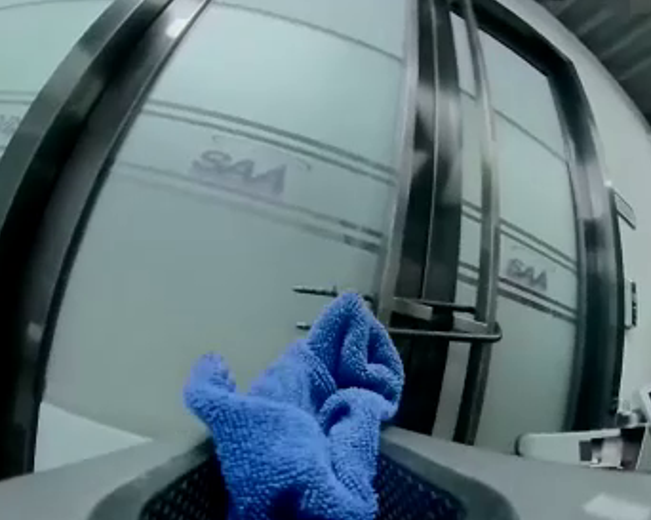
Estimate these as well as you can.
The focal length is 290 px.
- What is the depth value of point (345, 225), in mm?
= 599
- What is the depth value of point (141, 162), in mm?
= 506
- What is the depth value of point (139, 418), in mm?
= 399
- What is the depth value of point (383, 48), in mm?
= 775
- What is the depth value of point (301, 80), in mm?
= 659
- What is the depth value of point (99, 124), in mm?
= 484
- distance from point (67, 439) to point (301, 80), in mm?
= 925
- what depth is point (67, 439) at
Use mm.
= 341
